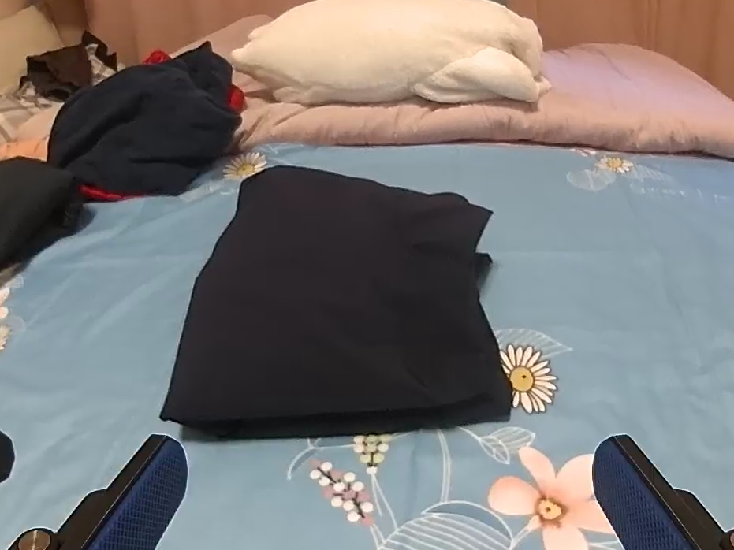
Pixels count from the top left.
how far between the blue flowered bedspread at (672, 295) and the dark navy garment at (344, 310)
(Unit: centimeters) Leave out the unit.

29.0

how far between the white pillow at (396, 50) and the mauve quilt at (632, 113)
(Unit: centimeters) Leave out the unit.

38.1

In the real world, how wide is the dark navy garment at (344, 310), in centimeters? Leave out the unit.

24.5

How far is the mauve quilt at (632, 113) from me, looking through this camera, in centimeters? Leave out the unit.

66.6

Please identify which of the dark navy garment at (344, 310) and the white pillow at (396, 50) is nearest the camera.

dark navy garment

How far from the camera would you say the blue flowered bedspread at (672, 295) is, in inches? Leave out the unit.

15.5

